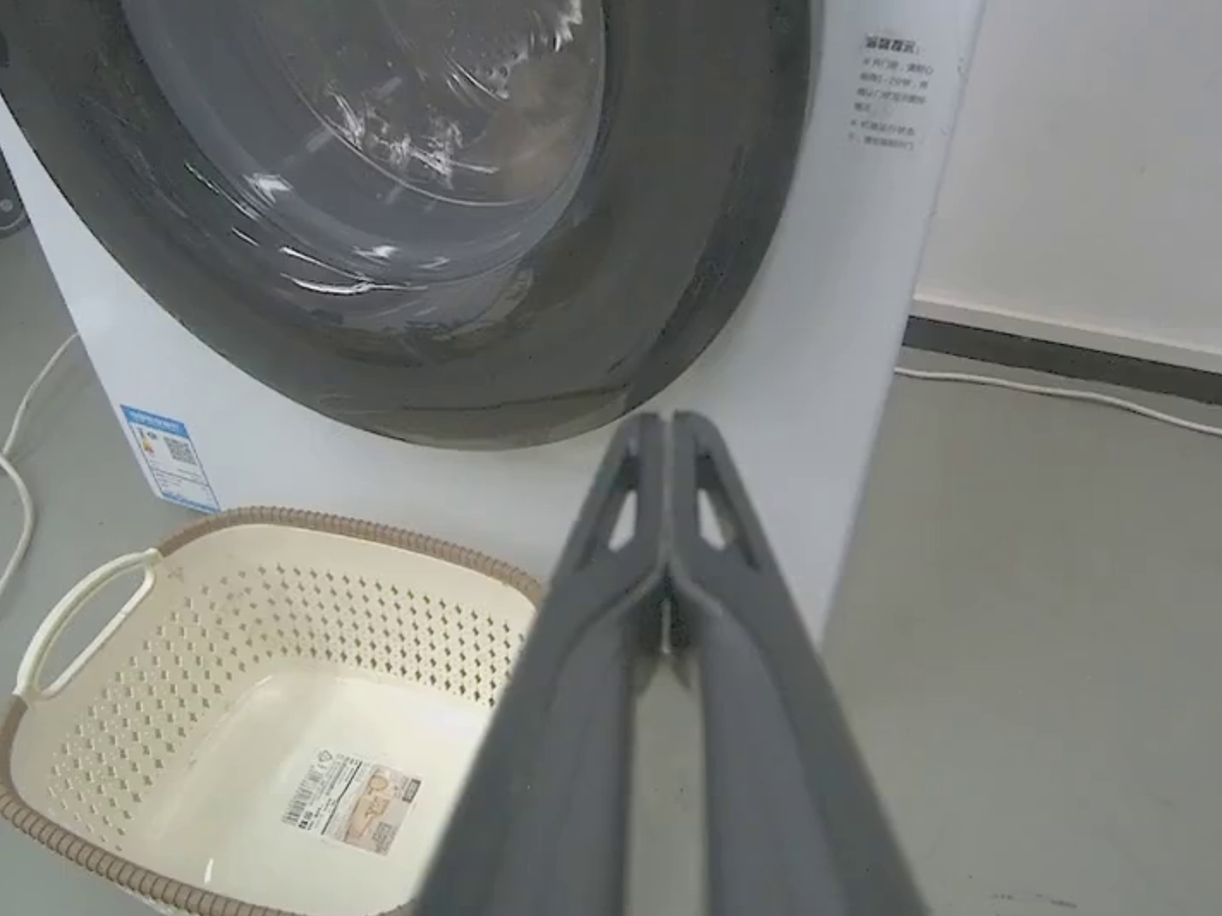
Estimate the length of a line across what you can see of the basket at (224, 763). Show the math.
Real size ≈ 25.2 cm
Opposite edges: (162, 912), (328, 515)
Size in pixels = √((328 - 162)² + (912 - 515)²) = 430 px
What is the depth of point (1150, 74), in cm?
79.0
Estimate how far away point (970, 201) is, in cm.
91.6
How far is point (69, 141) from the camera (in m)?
0.500
